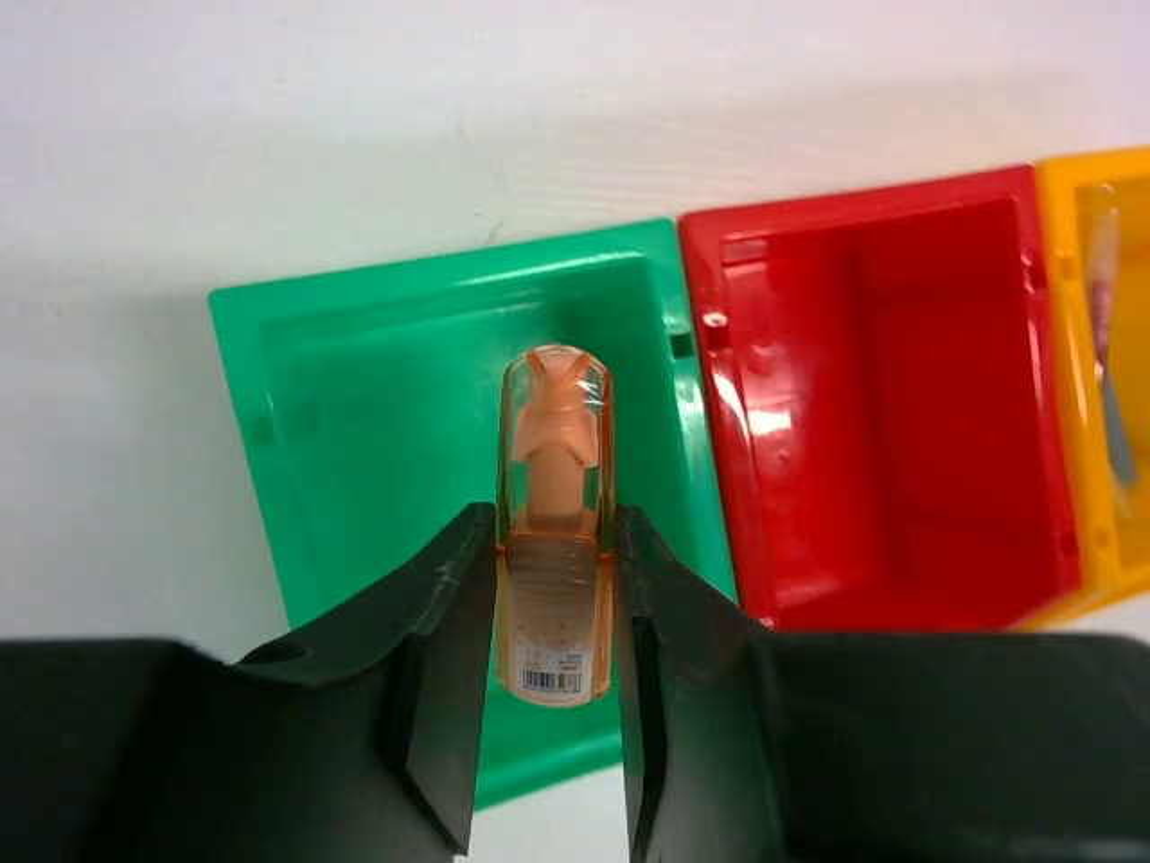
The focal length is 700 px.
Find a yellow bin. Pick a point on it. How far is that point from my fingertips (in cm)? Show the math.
Where the fingertips would meet: at (552, 518), depth ≈ 14.9 cm
Yellow bin: at (1075, 184), depth ≈ 21.0 cm
Ahead = object depth − fingertip depth = 21.0 − 14.9 = 6.1 cm
Right of the fingertips ≈ 15.6 cm
Down from the fingertips ≈ -9.4 cm
Distance = √(ahead² + right² + down²) = √(6.1² + 15.6² + (-9.4)²) = 19.2 cm
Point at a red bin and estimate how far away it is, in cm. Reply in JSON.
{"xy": [872, 324], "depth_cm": 27.4}
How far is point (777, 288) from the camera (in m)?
0.273
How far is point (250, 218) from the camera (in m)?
0.234
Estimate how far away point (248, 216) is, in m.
0.234
